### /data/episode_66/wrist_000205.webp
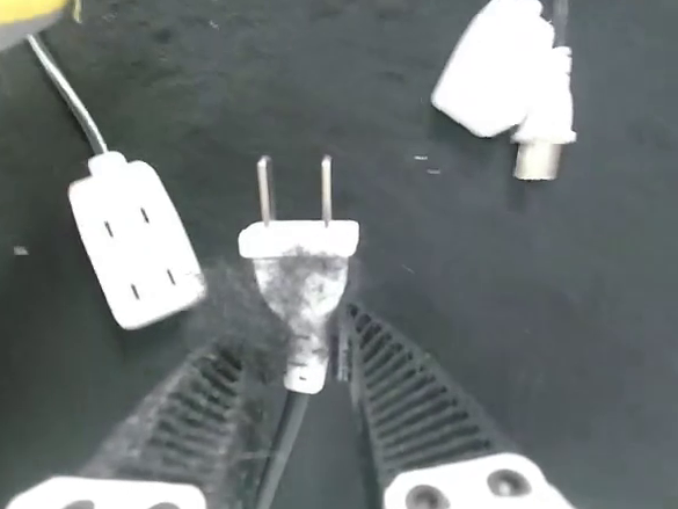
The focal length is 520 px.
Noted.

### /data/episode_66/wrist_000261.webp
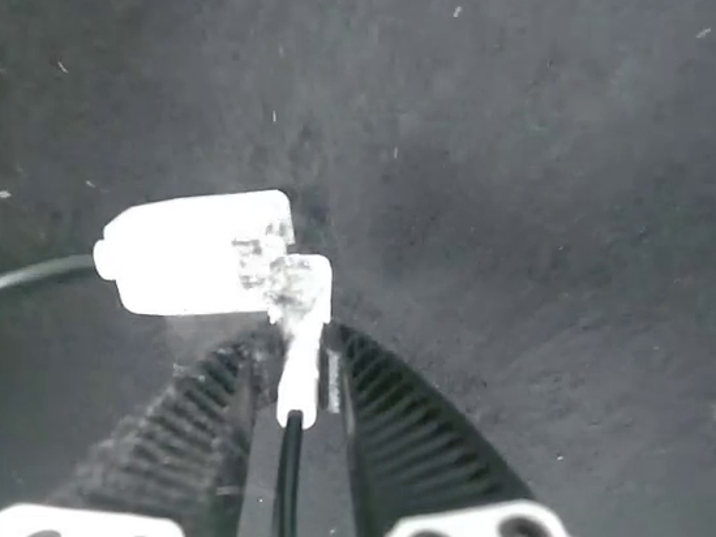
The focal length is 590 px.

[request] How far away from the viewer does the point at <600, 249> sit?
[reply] 6.9 inches
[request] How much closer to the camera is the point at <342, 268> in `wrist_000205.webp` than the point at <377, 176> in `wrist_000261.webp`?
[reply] 2.1 inches
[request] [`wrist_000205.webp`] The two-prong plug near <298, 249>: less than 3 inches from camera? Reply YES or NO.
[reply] NO
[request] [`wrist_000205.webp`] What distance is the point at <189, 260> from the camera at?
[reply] 7.0 inches
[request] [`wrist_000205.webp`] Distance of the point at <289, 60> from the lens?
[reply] 8.0 inches
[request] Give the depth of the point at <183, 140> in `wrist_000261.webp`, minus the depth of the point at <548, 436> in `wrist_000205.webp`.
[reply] -2.6 inches
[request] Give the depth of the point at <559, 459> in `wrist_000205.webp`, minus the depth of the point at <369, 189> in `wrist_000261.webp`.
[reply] 2.5 inches
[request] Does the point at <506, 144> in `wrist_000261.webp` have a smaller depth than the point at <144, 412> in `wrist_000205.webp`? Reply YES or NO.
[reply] NO
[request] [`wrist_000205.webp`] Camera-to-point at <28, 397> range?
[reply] 7.1 inches
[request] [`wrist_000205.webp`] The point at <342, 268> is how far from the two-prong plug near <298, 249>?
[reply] 0.4 inches
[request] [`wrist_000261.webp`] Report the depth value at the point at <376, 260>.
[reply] 7.0 inches
